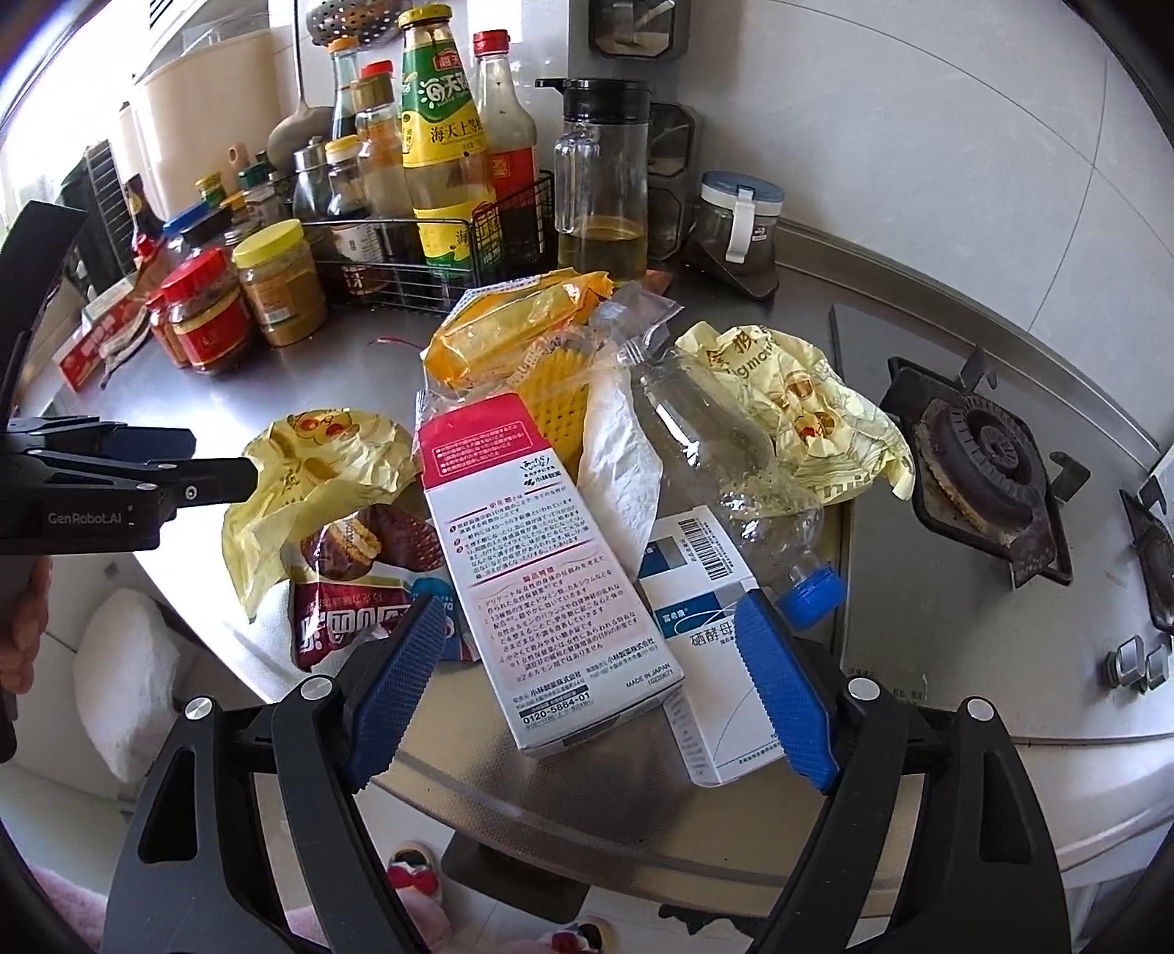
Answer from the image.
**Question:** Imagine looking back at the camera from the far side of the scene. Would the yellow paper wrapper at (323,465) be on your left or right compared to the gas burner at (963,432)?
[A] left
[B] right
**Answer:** [B] right

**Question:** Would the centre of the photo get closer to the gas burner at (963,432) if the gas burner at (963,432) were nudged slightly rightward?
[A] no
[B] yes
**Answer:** [A] no

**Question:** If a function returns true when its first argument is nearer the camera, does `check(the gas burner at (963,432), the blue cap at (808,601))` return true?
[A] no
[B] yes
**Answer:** [A] no

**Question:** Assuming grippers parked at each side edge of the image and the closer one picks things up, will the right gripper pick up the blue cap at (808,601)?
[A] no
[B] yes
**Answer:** [B] yes

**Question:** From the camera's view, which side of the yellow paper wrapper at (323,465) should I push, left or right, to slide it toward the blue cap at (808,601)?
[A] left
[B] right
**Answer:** [A] left

